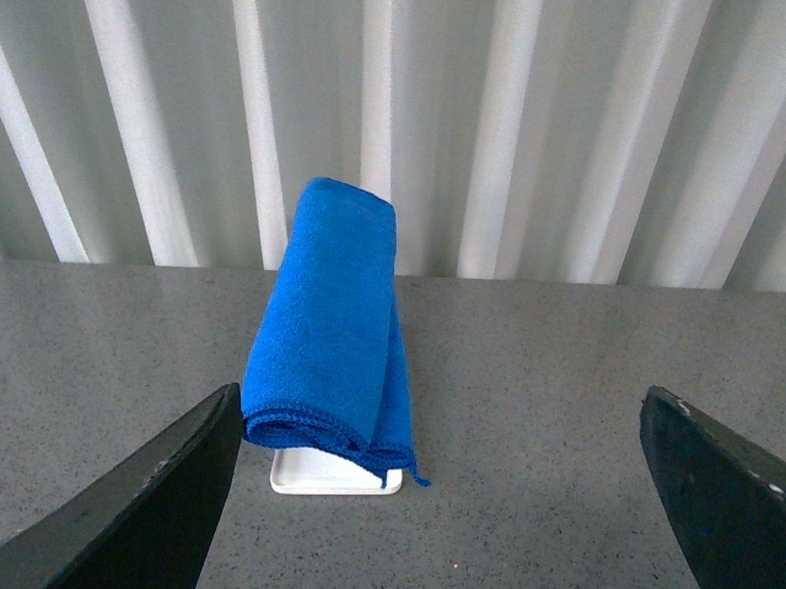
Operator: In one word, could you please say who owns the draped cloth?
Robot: Unknown
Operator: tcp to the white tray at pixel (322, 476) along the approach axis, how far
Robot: ~20.2 centimeters
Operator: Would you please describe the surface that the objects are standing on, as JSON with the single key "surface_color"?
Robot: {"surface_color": "gray"}
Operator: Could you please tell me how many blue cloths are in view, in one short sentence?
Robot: There is one blue cloth in view.
